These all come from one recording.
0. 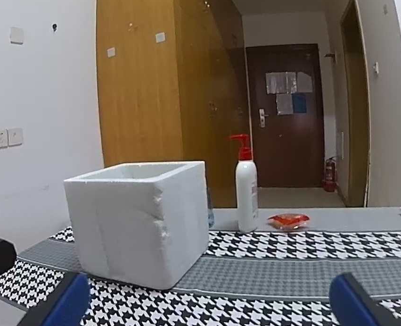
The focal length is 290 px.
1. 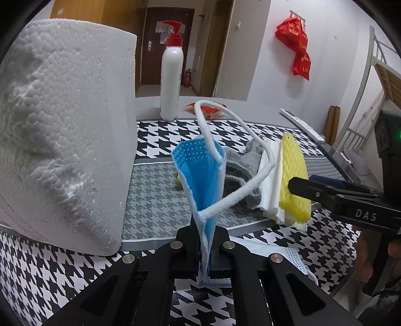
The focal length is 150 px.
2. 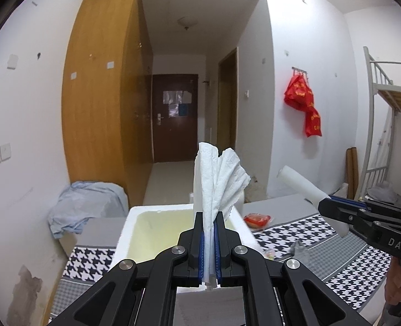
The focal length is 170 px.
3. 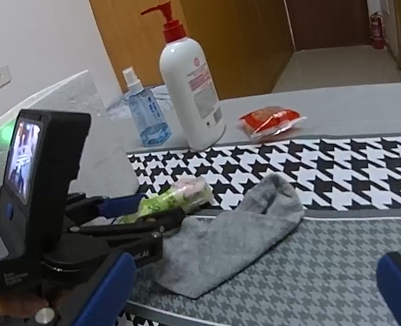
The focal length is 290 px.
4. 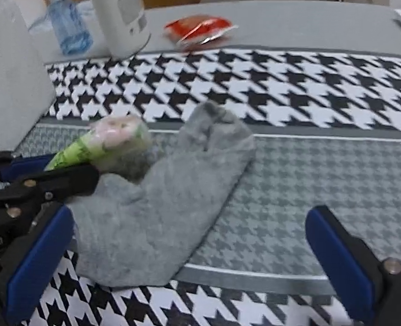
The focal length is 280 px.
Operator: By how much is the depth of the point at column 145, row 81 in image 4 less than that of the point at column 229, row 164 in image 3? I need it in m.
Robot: 0.06 meters.
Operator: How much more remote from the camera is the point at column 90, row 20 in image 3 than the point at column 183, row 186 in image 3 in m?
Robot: 1.22 meters.
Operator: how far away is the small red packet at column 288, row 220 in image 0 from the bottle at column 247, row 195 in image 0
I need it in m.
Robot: 0.10 meters.
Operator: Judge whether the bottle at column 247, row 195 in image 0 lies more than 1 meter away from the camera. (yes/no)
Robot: No.
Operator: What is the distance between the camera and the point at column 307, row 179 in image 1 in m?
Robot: 0.13 meters.
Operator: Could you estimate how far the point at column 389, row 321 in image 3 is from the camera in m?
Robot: 0.13 meters.
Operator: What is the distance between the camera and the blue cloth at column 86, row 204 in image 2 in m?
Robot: 0.99 meters.
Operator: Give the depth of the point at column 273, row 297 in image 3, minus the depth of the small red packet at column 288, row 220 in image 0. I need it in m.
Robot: -0.39 meters.
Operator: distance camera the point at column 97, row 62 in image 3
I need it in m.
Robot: 1.58 meters.
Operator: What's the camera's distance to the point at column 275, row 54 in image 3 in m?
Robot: 2.73 meters.
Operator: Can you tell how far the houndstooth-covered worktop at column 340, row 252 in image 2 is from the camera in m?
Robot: 0.29 meters.
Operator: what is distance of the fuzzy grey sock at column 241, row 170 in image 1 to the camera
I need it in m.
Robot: 0.15 meters.
